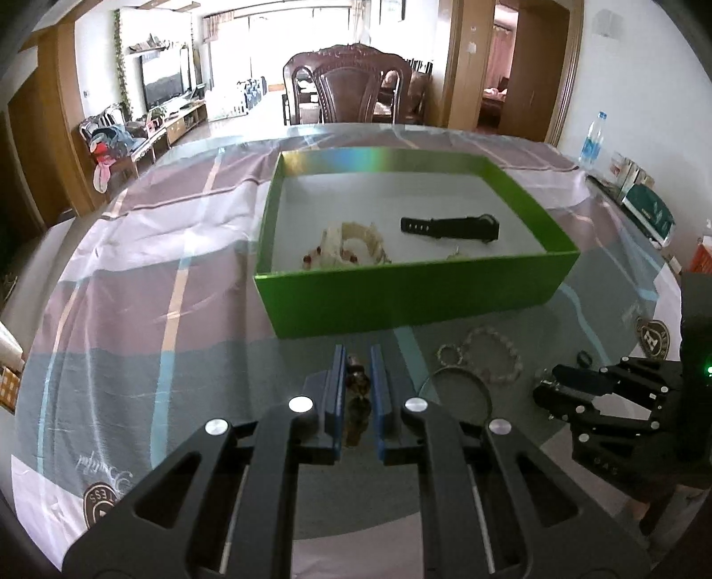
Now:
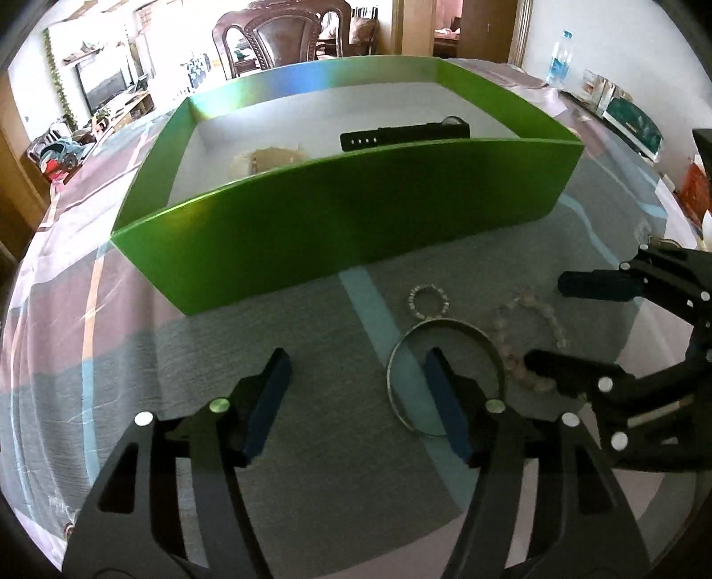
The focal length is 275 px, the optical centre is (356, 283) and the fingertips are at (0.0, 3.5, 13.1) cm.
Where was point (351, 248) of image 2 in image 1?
[403, 314]
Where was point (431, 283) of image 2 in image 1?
[453, 343]
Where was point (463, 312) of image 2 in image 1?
[471, 365]
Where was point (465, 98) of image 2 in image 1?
[500, 196]
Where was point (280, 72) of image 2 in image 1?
[355, 152]
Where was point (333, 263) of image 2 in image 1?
[390, 322]
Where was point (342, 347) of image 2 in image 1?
[391, 376]
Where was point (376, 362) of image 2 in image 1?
[412, 388]
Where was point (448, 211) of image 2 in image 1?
[473, 298]
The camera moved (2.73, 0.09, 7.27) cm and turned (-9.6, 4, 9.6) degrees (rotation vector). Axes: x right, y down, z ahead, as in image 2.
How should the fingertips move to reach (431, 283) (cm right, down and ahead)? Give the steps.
In image 1: (453, 343)
Lens distortion: small
Without the rotation = (453, 343) rotated by (9.6, -4, -9.6) degrees = (435, 281)
Disparity in x = 435 − 431 = 4 px, too small to triangulate
Estimated depth ≈ 14.8 cm
Right of the camera ≈ 4.2 cm
Down from the camera ≈ 0.0 cm
From the fingertips = (right, down, depth) − fingertips = (4.2, 0.0, 14.8) − (0.0, 3.5, 13.1) = (4.2, -3.5, 1.7) cm
If I closed now, would that point be between the fingertips? no
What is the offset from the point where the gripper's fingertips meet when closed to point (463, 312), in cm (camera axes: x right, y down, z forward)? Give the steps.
In image 1: (471, 365)
Lens distortion: too large to triangulate
Estimated depth ≈ 13.8 cm
Right of the camera ≈ 5.7 cm
Down from the camera ≈ 1.6 cm
From the fingertips = (right, down, depth) − fingertips = (5.7, 1.6, 13.8) − (0.0, 3.5, 13.1) = (5.7, -1.9, 0.7) cm
If I closed now, would that point be between the fingertips? no
